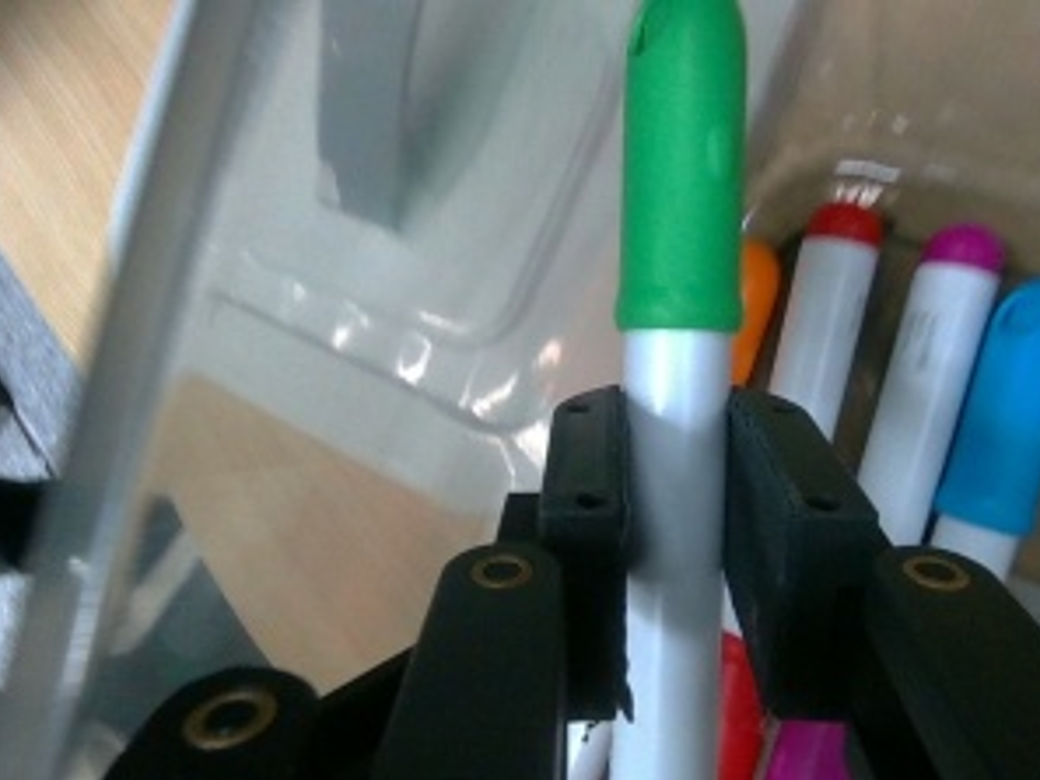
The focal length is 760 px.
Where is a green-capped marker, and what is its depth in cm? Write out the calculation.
Location: (681, 211)
Endpoints: (624, 165), (743, 168)
Size in pixels = √((743 − 624)² + (168 − 165)²) = 119 px
True size ≈ 1.5 cm
Distance from the camera = focal length × true size ÷ size in pixels = 760 × 1.5 ÷ 119 = 9.6 cm
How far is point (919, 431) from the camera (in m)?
0.145
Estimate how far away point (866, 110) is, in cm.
16.6
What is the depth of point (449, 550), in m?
0.200
